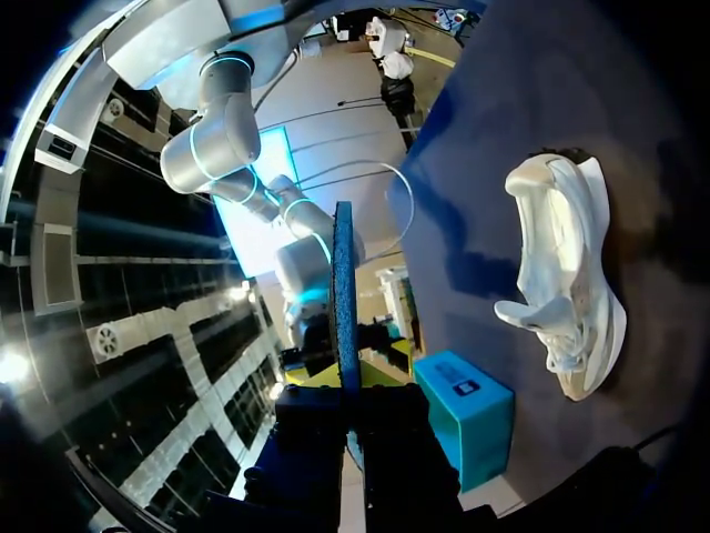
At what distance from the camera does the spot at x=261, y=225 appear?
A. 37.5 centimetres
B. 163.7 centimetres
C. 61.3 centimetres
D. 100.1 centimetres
B. 163.7 centimetres

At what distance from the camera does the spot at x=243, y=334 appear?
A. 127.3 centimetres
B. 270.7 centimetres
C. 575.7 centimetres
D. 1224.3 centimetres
C. 575.7 centimetres

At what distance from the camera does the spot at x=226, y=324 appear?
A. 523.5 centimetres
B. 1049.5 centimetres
A. 523.5 centimetres

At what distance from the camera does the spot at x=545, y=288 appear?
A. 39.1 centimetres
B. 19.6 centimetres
B. 19.6 centimetres

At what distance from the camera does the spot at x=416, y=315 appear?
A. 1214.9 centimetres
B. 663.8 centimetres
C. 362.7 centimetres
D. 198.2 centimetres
D. 198.2 centimetres

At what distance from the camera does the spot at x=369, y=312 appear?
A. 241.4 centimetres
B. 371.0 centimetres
A. 241.4 centimetres

